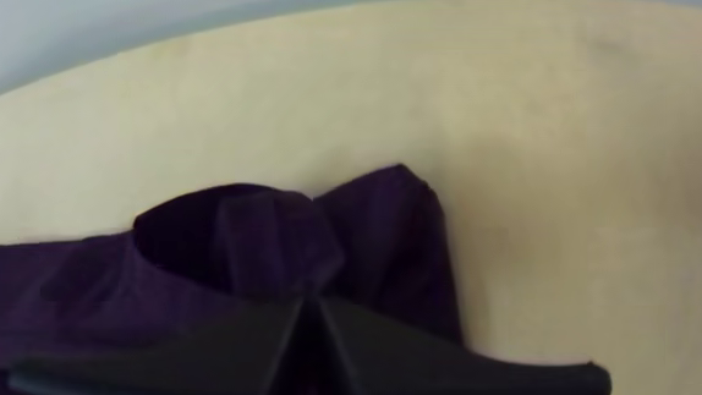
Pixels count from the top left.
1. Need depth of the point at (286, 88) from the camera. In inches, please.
~9.8 in
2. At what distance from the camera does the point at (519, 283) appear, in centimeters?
~18.4 cm
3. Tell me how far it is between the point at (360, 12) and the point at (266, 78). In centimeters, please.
~7.4 cm
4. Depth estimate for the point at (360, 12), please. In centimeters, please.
~25.2 cm
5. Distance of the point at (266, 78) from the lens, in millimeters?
~256 mm
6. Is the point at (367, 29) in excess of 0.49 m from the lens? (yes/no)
no
